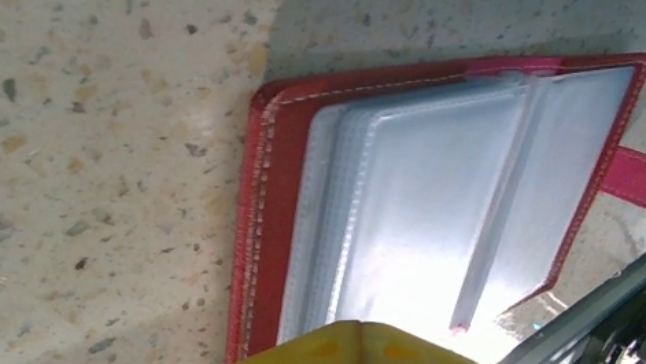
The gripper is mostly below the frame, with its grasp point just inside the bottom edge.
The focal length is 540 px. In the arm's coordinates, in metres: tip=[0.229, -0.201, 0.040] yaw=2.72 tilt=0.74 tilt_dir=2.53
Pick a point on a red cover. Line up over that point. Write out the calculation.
Red cover: pixel (284, 107)
Spot straight below the gripper: (286, 279)
Error right in the image ~ 0.004 m
Error up in the image ~ 0.038 m
Image right, in the arm's axes = (cos(yaw), sin(yaw)) = (cos(2.72), sin(2.72)) = (-0.912, 0.409)
Image up, in the arm's axes = (-sin(yaw), cos(yaw)) = (-0.409, -0.912)
Move = error right * image right + error up * image up = 0.004 * (-0.912, 0.409) + 0.038 * (-0.409, -0.912) = (-0.019, -0.033) m
Goal = tip + move = (0.229, -0.201) + (-0.019, -0.033) = (0.210, -0.234) m
Distance to move = sqrt((-0.019)**2 + (-0.033)**2) = 0.038 m
Lined up before the move (within 0.02 m)? 0.038 >= 0.02, so no
